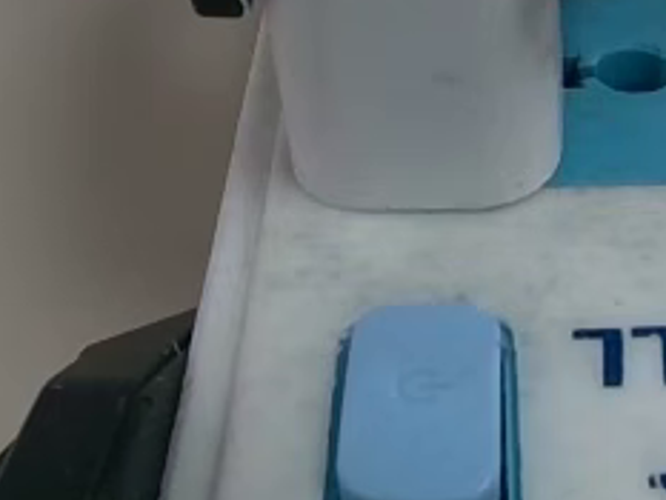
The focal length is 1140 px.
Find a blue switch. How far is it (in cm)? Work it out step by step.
Location: (421, 432)
Edges: (333, 428), (510, 428)
Apparent span = 510 − 333 = 177 px
Real span ≈ 1.2 cm
Distance from the camera = focal length × real span ÷ apparent span = 1140 × 1.2 ÷ 177 = 7.7 cm
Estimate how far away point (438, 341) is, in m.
0.081
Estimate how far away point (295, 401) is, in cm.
8.1
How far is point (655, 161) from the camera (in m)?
0.097
